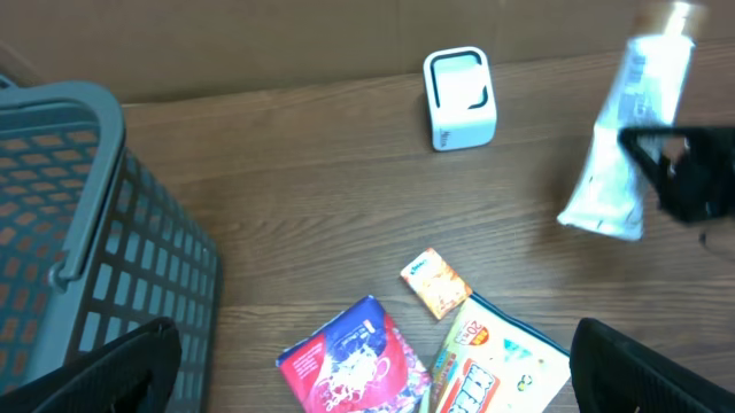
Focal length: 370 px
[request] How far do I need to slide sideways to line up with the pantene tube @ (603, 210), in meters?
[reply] 0.235m right
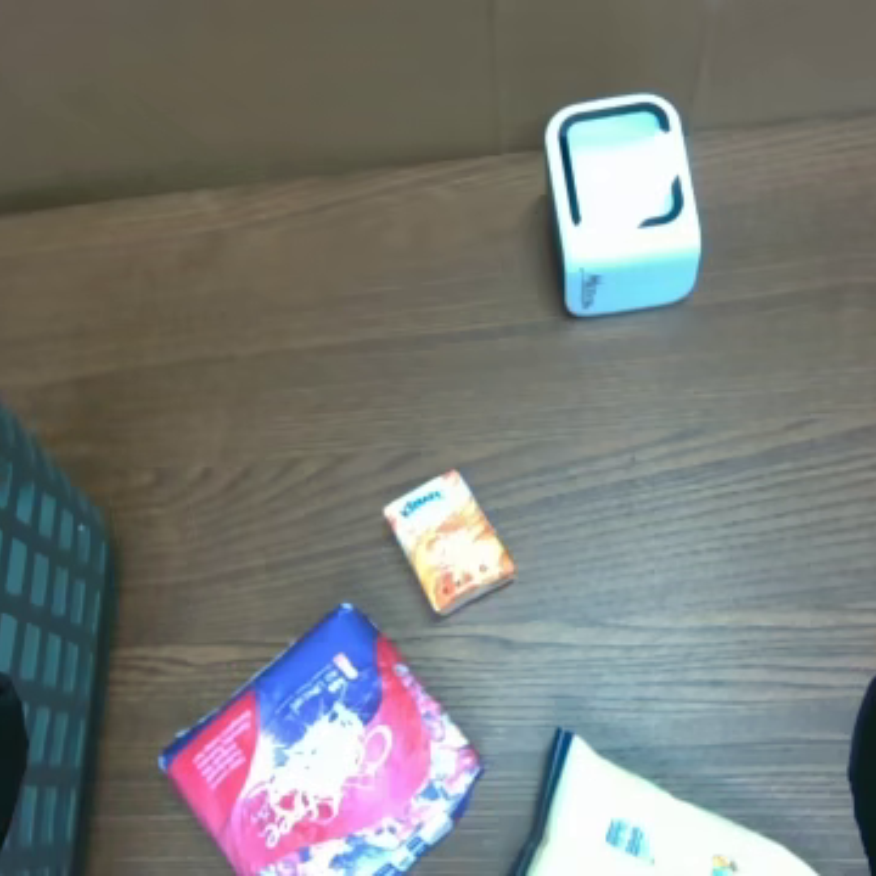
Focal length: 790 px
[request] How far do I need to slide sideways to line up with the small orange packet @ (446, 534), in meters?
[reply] 0.014m right
